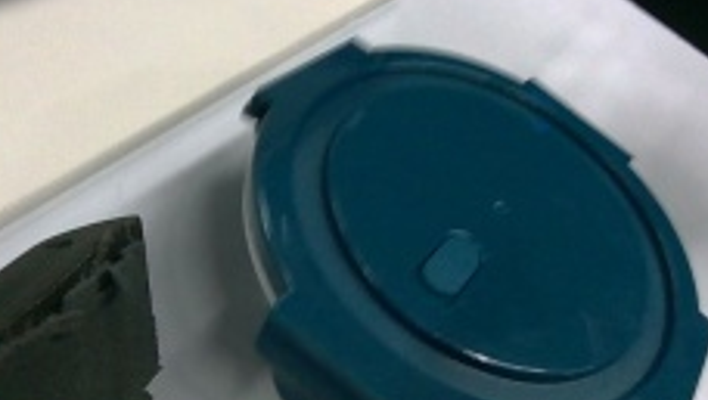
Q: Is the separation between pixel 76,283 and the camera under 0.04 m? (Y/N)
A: N
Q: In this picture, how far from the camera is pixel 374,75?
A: 0.226 m
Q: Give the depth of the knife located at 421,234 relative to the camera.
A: I don't see a knife.
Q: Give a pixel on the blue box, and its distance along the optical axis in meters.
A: 476,258, 0.185 m
